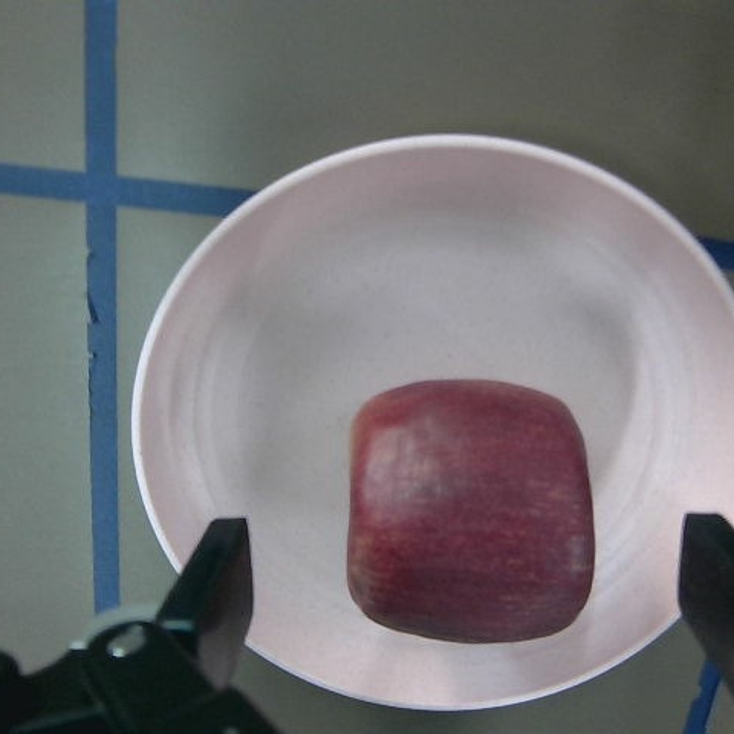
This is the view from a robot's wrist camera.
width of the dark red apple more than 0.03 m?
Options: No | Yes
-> Yes
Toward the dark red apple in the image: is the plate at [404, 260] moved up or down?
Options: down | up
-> down
